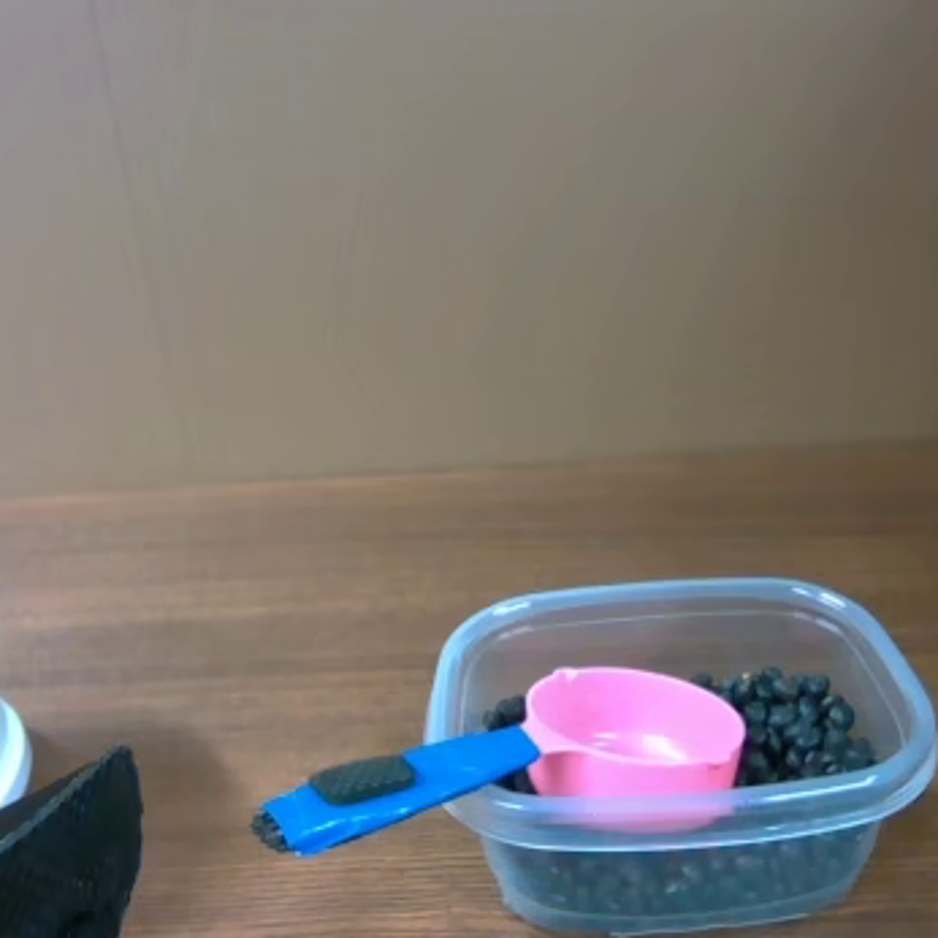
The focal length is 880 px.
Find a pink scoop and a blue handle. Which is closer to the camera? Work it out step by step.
Pink scoop: at (635, 733), depth ≈ 30.6 cm
Blue handle: at (443, 771), depth ≈ 24.3 cm
Comparison: 24.3 < 30.6
Closer: blue handle
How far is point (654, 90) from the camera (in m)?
0.535
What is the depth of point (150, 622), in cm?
46.9
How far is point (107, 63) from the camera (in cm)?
51.2
